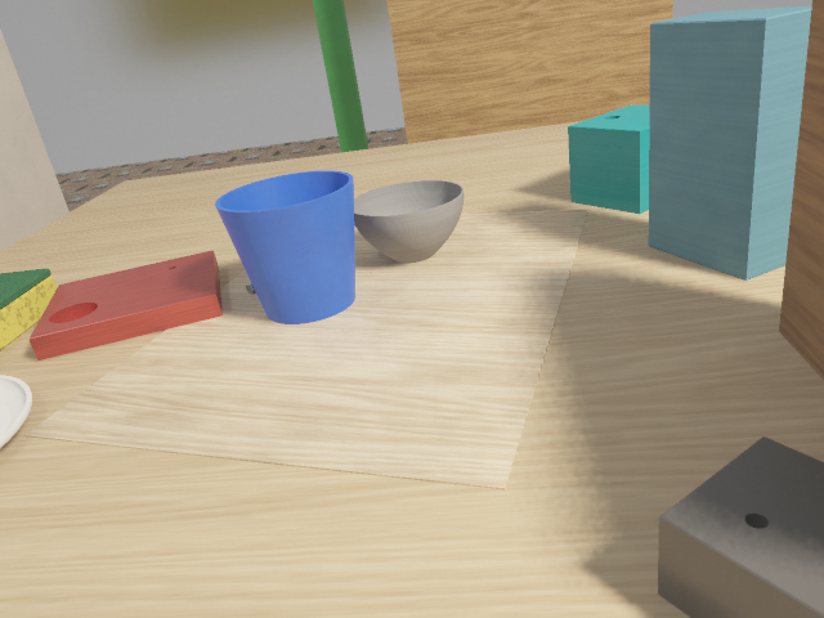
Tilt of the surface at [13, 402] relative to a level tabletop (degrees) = 19
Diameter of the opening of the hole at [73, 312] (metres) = 0.033
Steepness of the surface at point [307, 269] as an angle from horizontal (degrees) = 81
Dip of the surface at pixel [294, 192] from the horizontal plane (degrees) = 80
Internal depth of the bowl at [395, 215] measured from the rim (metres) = 0.045
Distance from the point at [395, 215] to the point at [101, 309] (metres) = 0.219
